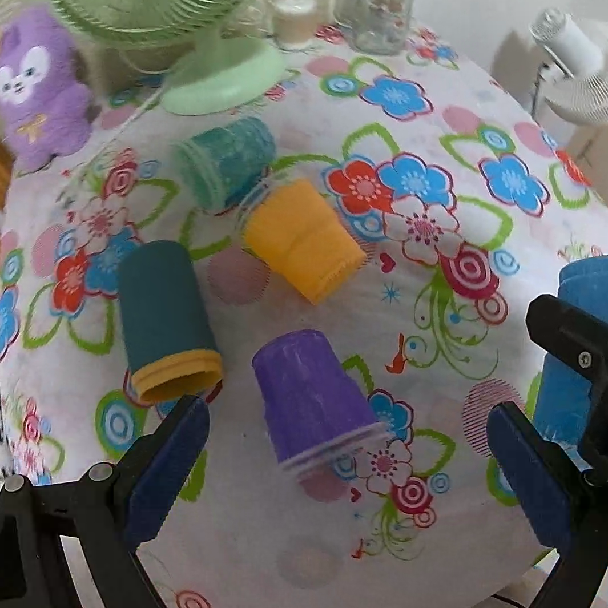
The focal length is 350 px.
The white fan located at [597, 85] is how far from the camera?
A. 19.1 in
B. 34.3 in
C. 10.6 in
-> A.
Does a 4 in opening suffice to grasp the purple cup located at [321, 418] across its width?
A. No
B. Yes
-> B.
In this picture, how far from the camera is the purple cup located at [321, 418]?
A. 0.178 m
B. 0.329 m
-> A.
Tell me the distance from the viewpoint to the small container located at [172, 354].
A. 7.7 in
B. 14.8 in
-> A.
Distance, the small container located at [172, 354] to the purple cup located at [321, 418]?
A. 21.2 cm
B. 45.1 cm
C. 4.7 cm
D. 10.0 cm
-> D.
